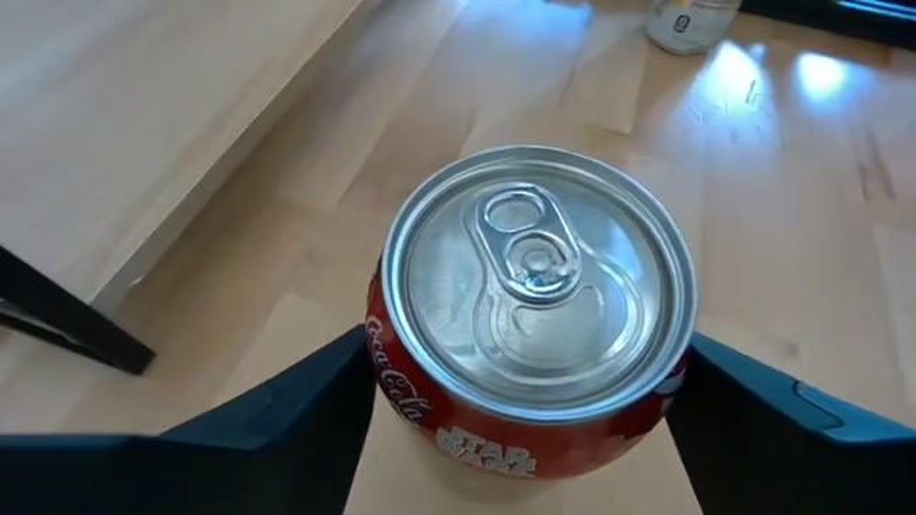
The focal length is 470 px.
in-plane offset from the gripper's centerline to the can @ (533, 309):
right: 0 cm and up: 2 cm
